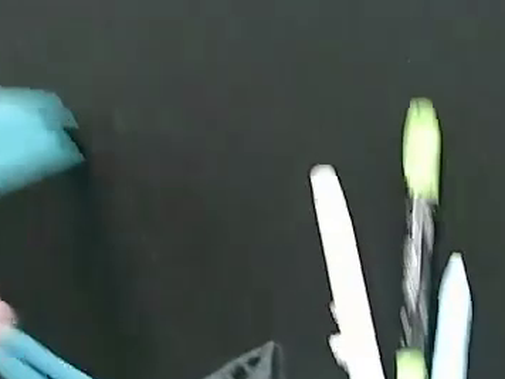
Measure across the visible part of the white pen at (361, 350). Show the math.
Physical span ≈ 1.7 cm
Edges: (335, 357), (378, 347)
Apparent span = √((378 − 335)² + (357 − 347)²) = 44 px
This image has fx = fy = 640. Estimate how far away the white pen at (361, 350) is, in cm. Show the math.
Depth = focal length × physical span ÷ apparent span = 640 × 1.7 ÷ 44 = 24.7 cm
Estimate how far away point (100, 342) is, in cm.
24.6
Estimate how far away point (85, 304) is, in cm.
25.1
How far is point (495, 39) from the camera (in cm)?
29.9
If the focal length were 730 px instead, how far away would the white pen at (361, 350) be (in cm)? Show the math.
Depth = focal length × physical span ÷ apparent span = 730 × 1.7 ÷ 44 = 28.2 cm
